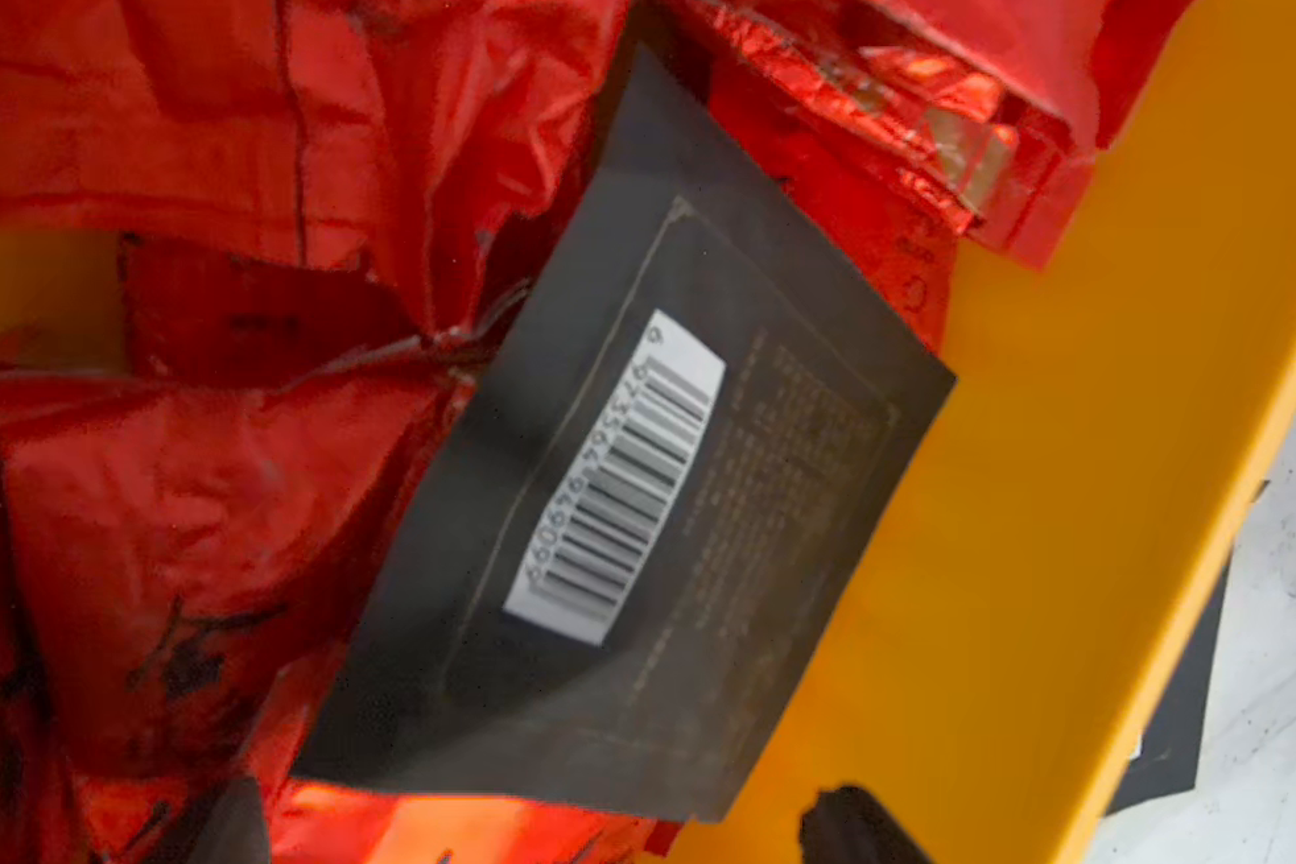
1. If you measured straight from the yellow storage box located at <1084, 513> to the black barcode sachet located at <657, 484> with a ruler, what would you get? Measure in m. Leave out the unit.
0.068
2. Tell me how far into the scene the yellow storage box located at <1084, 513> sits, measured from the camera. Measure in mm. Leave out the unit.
125
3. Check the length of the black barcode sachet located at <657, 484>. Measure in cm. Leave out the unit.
3.4
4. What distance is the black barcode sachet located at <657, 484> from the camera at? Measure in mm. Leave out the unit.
102
